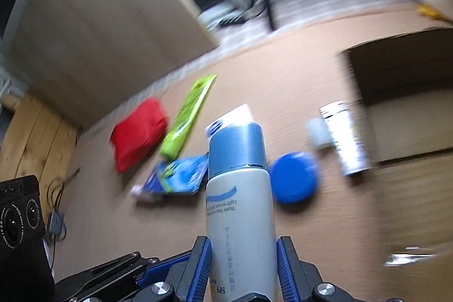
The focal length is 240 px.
Input: Where would you grab the brown cardboard box at 436,175, its right or left side, to pull it in toward the middle of the image?
Output: Left
Input: Placing a thin print of this photo face up on a lightbox and looking down, which side would the brown cardboard box at 436,175 appear on: left or right?
Output: Right
